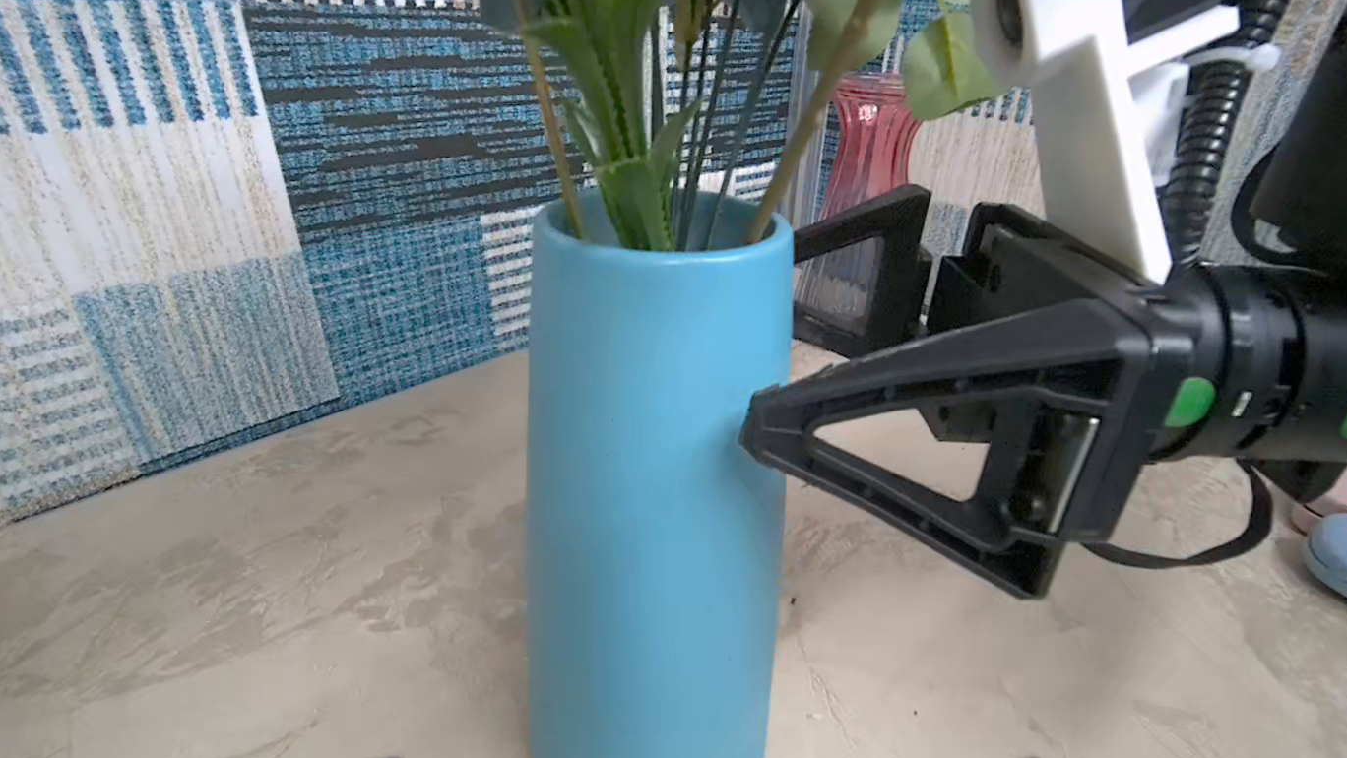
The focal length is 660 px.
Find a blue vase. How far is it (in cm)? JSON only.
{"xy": [657, 331], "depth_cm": 16.5}
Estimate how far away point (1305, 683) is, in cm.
33.9
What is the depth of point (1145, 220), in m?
0.16
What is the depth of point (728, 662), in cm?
21.5
